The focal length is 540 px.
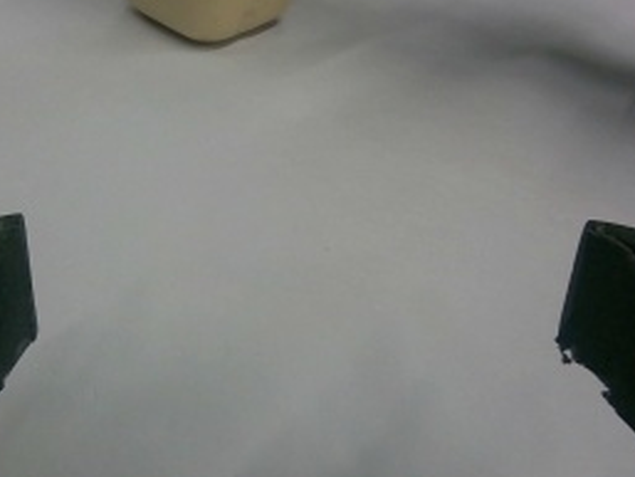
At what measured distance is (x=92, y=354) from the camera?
0.528 ft

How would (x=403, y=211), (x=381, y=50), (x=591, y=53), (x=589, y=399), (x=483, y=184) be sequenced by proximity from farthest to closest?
(x=591, y=53) → (x=381, y=50) → (x=483, y=184) → (x=403, y=211) → (x=589, y=399)

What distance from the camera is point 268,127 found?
260mm

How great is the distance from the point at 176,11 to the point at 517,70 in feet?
0.695

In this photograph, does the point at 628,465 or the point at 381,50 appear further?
the point at 381,50

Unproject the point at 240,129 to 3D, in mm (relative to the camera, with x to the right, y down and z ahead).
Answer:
(-37, -52, 254)

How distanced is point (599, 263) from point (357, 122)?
202mm

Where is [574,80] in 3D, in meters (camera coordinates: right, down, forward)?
(0.158, -0.099, 0.352)

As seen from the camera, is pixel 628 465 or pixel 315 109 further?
pixel 315 109

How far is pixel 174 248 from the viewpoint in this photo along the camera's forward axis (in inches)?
7.73

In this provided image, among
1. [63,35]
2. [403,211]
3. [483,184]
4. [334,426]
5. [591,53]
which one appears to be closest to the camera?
[334,426]

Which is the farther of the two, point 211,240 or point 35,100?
point 35,100

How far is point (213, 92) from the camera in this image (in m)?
0.273

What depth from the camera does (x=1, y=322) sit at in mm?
71

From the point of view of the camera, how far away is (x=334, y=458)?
0.514 ft

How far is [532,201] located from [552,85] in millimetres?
124

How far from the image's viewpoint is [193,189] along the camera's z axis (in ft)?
0.723

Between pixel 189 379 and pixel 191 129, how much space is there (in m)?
0.129

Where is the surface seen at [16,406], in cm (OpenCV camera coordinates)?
(-8.6, 4.8, 14.5)

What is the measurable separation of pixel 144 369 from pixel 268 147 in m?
0.124

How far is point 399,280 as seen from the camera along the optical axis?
0.682 feet

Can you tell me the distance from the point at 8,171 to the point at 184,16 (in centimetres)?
13.9

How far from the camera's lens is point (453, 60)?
0.344 metres
